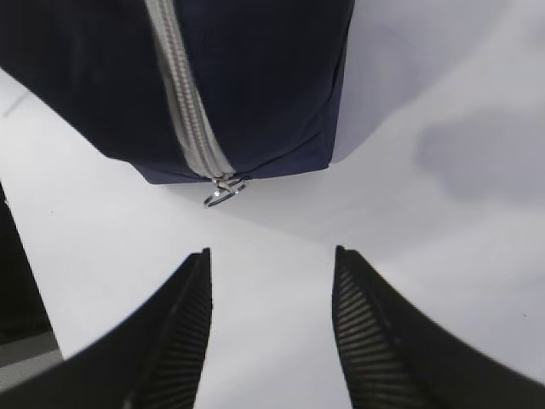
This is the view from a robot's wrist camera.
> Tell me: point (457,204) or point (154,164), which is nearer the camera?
Point (154,164)
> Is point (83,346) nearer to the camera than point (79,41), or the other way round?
Point (79,41)
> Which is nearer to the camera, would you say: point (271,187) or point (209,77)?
Point (209,77)
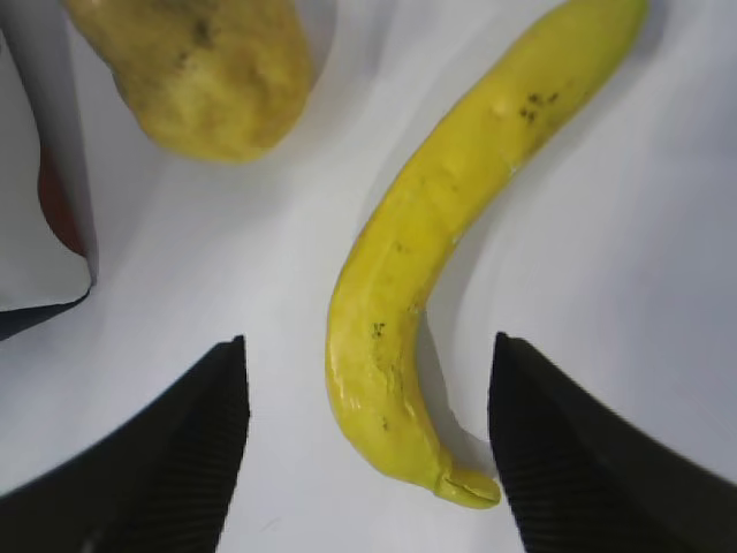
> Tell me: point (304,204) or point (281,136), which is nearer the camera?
Point (281,136)
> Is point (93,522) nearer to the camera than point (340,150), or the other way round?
Point (93,522)
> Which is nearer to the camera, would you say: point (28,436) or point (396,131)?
Point (396,131)
